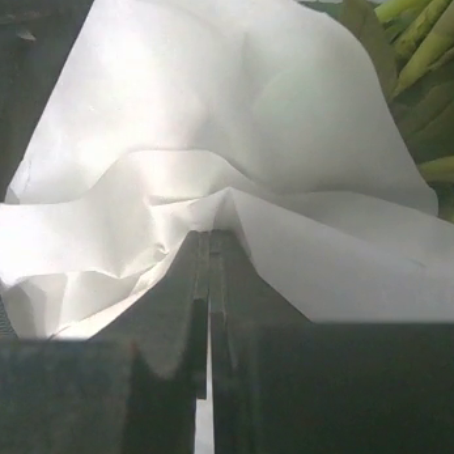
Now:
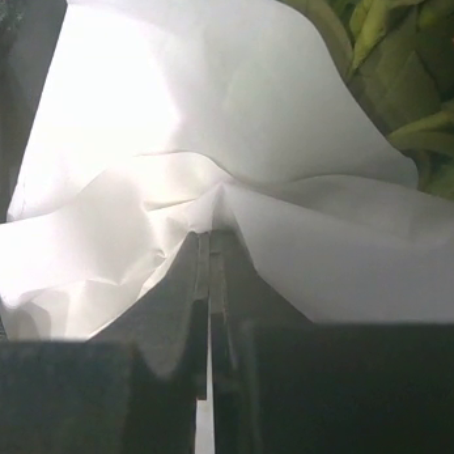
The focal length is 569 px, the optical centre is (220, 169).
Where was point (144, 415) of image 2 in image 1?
on the gripper
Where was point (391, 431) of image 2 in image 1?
on the gripper
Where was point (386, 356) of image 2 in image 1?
on the gripper
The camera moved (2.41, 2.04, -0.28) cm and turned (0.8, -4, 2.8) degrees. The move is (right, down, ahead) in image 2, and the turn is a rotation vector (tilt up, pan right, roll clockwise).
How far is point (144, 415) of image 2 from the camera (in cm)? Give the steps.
In image 1: it moves with the camera, so can't triangulate
Depth: about 3.8 cm
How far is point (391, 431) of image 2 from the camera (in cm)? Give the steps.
In image 1: it moves with the camera, so can't triangulate
Depth: about 3.0 cm
